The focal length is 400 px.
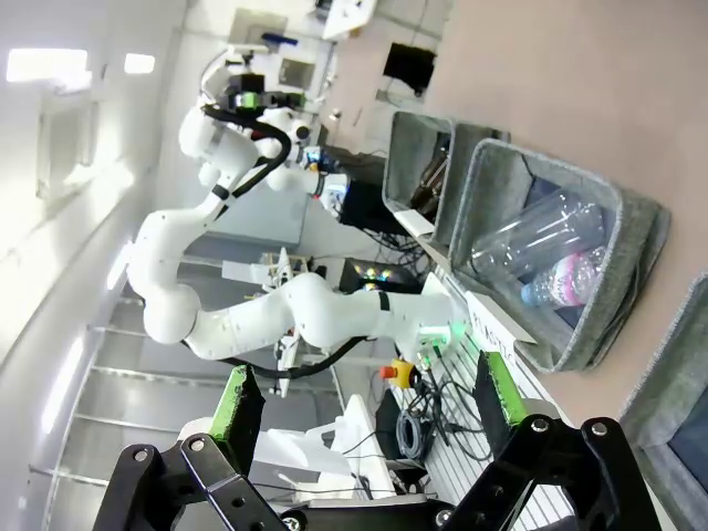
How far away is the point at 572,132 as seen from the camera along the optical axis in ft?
1.64

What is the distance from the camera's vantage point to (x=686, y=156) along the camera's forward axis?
32.2cm

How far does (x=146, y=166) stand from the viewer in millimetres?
4426

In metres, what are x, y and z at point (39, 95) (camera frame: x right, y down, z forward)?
(-1.864, -1.050, 1.681)

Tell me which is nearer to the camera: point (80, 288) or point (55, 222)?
point (55, 222)

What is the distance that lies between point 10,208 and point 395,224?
213.0 cm

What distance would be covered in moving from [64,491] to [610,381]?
297.0 cm

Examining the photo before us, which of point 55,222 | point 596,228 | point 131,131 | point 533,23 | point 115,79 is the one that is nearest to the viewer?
point 596,228

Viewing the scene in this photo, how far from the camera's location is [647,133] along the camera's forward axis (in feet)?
1.23

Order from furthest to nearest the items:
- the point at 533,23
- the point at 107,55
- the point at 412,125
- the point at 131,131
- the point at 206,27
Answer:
the point at 206,27 → the point at 131,131 → the point at 107,55 → the point at 412,125 → the point at 533,23

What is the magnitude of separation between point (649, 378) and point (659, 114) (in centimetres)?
30.8

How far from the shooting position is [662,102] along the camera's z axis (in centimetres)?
34.8

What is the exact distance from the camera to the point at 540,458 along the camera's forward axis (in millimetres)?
84

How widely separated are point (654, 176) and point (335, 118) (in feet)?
6.66

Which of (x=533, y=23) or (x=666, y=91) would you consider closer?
(x=666, y=91)

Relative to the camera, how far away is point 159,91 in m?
4.32

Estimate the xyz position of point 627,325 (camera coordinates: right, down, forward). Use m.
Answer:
(0.319, 0.062, 0.392)

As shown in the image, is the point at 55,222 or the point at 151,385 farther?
the point at 151,385

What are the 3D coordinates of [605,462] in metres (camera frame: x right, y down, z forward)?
(0.060, 0.045, 0.075)

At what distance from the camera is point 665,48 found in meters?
0.33

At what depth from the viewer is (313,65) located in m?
5.28

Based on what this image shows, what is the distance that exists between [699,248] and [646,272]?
0.07m

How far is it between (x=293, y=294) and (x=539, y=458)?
0.81 m
